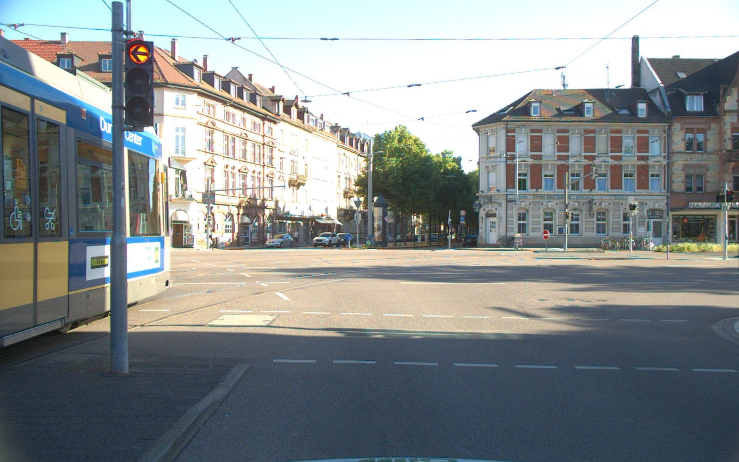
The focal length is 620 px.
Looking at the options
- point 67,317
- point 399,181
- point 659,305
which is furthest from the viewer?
point 399,181

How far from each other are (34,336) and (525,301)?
9343mm

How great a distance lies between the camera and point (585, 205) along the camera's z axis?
2280 inches

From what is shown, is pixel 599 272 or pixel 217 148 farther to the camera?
pixel 217 148

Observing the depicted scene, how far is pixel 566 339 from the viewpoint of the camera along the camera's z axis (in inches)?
341

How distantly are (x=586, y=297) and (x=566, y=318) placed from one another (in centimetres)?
348

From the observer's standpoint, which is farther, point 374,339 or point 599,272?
point 599,272

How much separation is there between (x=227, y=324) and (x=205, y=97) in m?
54.8

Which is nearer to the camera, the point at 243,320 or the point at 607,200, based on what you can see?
the point at 243,320

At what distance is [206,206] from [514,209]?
2965cm

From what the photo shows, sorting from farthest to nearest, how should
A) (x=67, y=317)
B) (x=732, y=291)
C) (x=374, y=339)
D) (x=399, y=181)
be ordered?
(x=399, y=181) > (x=732, y=291) > (x=374, y=339) > (x=67, y=317)

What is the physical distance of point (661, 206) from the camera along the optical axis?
58121mm

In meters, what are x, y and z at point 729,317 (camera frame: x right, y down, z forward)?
(6.41, 1.55, 11.26)

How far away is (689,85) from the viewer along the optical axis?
60046 millimetres

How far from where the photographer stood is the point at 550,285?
16.4m

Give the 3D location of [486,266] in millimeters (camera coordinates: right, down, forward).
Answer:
(4183, 1409, 23425)

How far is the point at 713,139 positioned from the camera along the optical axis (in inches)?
2295

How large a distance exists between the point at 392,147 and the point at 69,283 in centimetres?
6165

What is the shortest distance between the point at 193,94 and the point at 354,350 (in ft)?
182

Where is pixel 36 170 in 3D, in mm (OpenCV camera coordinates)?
(-3784, -602, 6931)

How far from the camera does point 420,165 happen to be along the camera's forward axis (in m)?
68.5

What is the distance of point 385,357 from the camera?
289 inches

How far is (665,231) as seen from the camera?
58186mm
